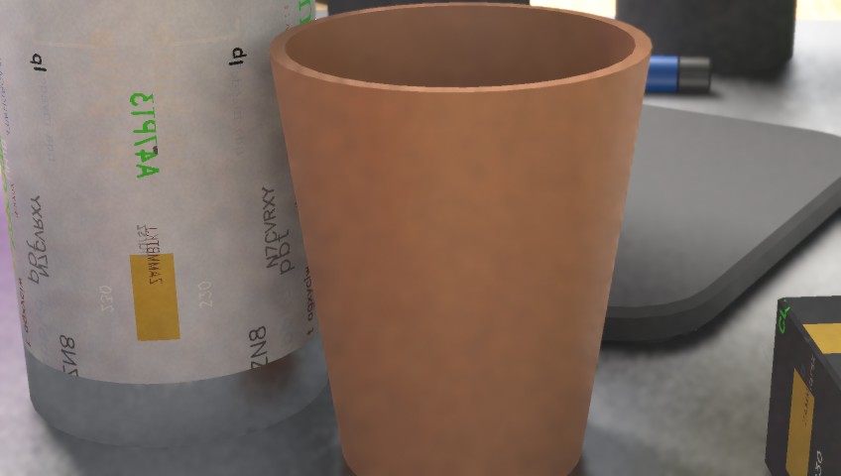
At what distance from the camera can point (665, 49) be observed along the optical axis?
587 mm

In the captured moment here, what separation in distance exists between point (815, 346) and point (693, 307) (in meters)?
0.09

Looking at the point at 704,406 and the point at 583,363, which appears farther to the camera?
the point at 704,406

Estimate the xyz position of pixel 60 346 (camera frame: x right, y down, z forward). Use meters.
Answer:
(-0.075, 0.023, 0.301)

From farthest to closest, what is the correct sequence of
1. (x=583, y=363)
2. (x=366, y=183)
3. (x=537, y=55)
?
(x=537, y=55) > (x=583, y=363) > (x=366, y=183)

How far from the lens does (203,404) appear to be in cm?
30.1

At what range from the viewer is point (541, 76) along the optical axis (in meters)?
0.30

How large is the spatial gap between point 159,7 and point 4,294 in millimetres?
140

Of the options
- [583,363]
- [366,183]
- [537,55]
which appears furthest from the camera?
[537,55]

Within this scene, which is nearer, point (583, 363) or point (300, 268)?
point (583, 363)

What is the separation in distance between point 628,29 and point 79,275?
120 millimetres

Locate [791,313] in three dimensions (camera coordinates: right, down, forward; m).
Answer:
(0.070, 0.014, 0.271)

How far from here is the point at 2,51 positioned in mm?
284

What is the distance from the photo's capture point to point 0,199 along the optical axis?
0.45 meters

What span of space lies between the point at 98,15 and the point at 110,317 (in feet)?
0.20

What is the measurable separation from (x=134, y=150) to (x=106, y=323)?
3.8 centimetres

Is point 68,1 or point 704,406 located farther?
point 704,406

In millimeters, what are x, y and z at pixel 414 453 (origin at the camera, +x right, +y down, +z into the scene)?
(-1, 41, 276)

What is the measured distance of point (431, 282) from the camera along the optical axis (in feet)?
0.84

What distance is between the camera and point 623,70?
251 mm

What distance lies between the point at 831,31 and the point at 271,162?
0.42 m

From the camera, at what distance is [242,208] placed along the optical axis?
0.953 feet

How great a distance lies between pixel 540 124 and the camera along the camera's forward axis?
244 mm
